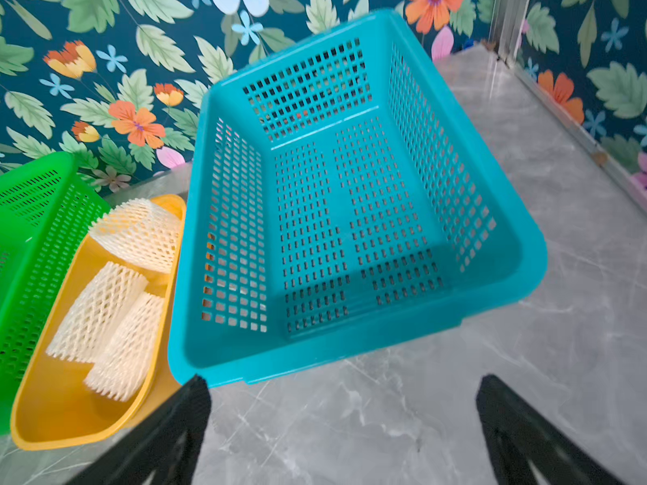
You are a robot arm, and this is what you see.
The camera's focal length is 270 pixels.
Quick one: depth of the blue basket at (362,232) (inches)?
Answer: 12.5 inches.
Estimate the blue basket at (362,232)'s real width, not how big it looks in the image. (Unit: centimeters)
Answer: 26.1 centimeters.
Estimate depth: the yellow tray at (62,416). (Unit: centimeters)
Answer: 28.5 centimeters.
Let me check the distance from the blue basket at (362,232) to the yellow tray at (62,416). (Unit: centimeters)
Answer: 36.6 centimeters.
